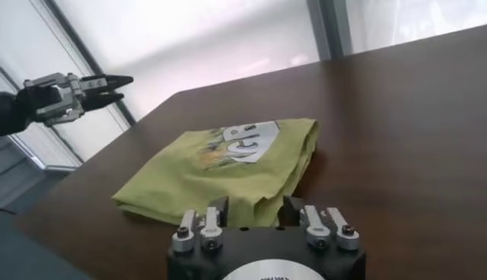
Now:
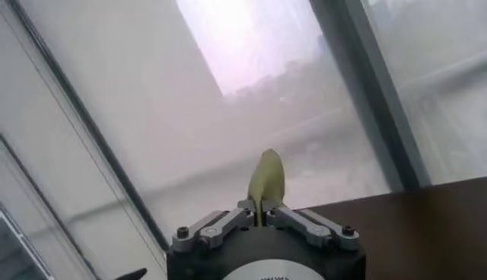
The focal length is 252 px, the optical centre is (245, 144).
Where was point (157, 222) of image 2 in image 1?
[124, 102]
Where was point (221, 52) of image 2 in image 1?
out of view
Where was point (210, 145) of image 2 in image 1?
[170, 22]
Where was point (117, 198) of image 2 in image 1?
[84, 76]
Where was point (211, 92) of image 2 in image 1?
out of view
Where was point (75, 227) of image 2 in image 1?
hidden
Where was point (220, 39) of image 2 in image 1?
out of view
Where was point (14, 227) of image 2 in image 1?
out of view
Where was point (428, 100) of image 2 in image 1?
out of view
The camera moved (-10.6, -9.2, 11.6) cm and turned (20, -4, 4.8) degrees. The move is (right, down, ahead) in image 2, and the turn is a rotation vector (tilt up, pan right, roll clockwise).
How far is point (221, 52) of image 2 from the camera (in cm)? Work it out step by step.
In image 1: out of view, so can't triangulate
Depth: about 79.7 cm
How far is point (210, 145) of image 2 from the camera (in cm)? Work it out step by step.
In image 1: (170, 22)
Lens distortion: small
With the camera's turn undone = (170, 22) rotated by (-20, 4, -4.8) degrees = (189, 124)
Disparity in x = 189 - 210 = -21 px
Pixels from centre = 189 - 245 = -56 px
Depth = (focal length * move right - pixels from centre * move ahead) / disparity = (252 * (-10.6) - (-56) * 11.6) / (-21) = (-2671.2 - (-649.6)) / (-21) = -2021.6 / (-21) = 96.3 cm
